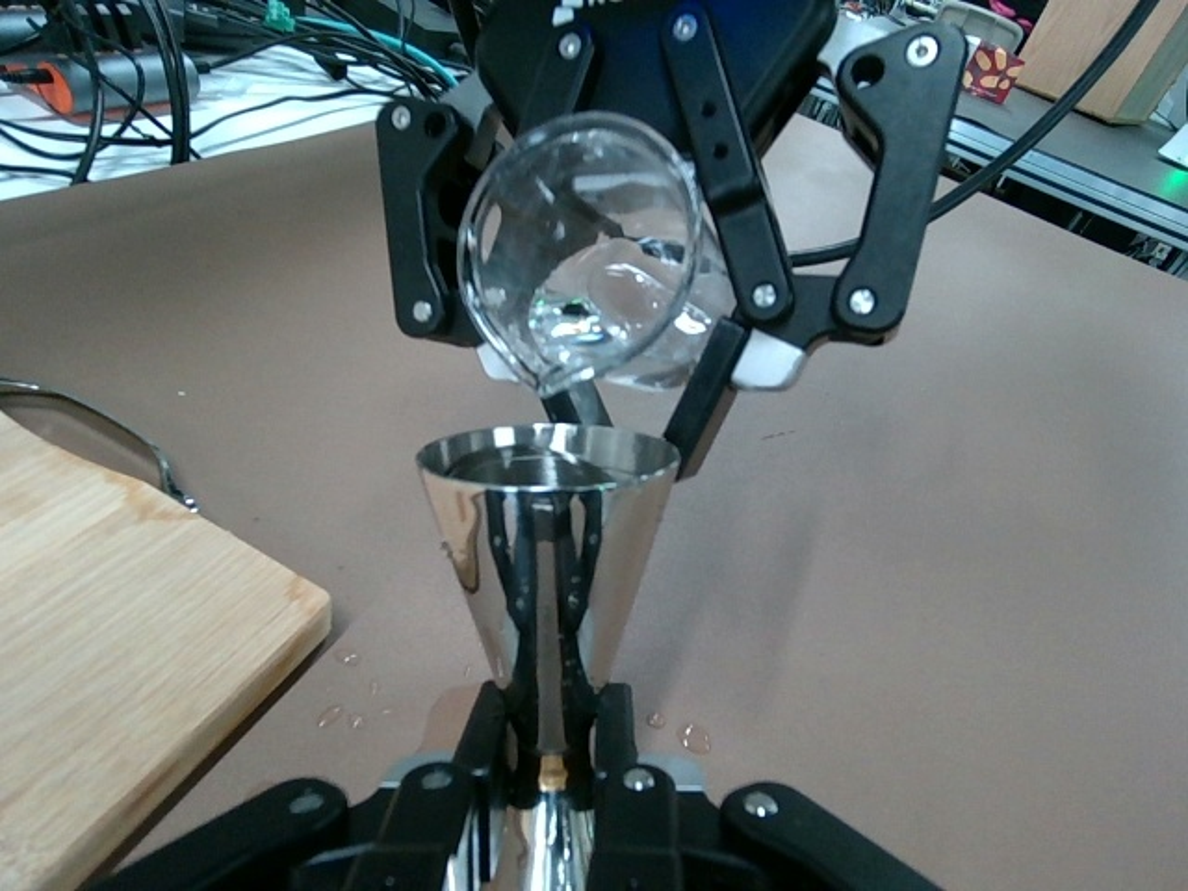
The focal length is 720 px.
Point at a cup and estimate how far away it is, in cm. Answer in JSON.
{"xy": [585, 279], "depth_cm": 16.9}
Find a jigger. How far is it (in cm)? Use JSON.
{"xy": [542, 557], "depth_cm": 11.3}
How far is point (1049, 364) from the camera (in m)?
0.584
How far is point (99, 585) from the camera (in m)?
0.206
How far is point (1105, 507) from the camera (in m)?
0.432
